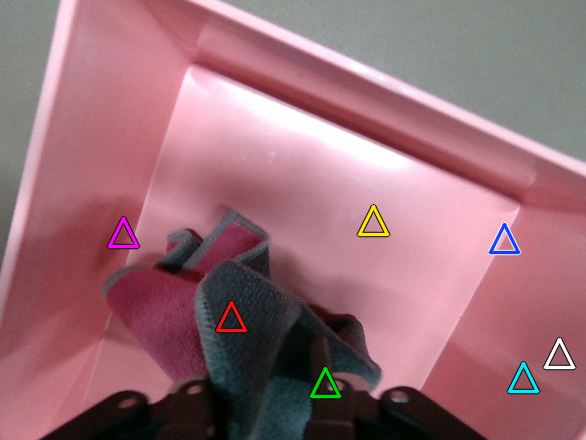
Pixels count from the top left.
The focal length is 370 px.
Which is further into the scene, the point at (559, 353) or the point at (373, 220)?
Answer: the point at (373, 220)
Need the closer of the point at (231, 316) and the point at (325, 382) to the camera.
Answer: the point at (325, 382)
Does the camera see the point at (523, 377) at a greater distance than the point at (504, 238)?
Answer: no
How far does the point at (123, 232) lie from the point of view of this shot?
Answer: about 0.22 m
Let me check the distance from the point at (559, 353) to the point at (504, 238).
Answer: about 0.08 m
